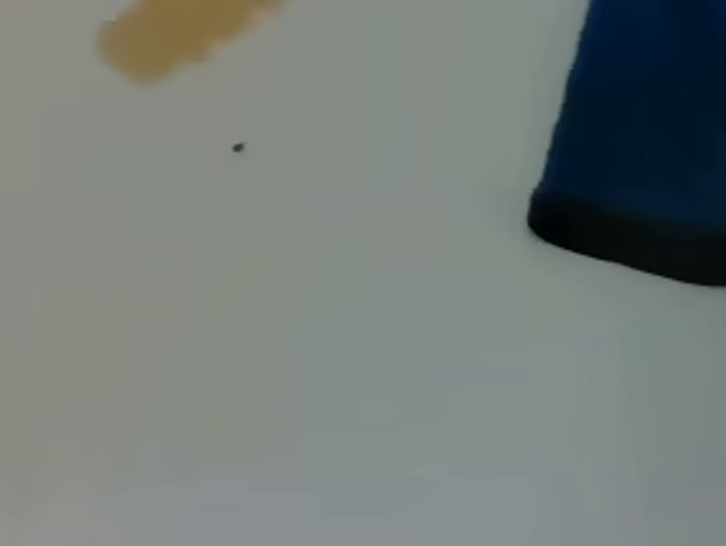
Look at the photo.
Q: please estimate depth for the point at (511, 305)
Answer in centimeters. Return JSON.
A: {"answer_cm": 53.1}
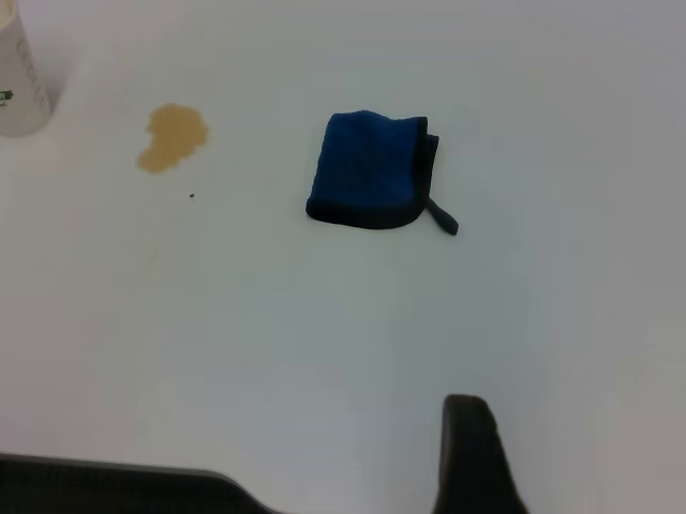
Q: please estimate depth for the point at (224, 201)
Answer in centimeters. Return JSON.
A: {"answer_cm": 59.3}
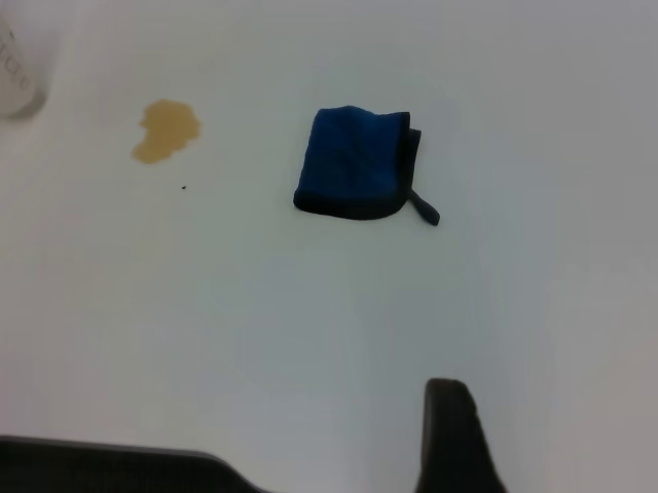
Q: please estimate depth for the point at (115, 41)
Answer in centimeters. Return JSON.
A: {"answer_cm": 70.8}
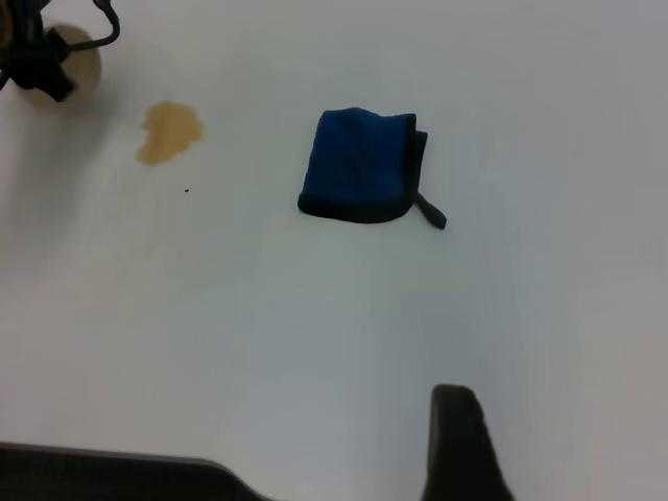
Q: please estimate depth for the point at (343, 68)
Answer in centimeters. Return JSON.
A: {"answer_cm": 68.1}
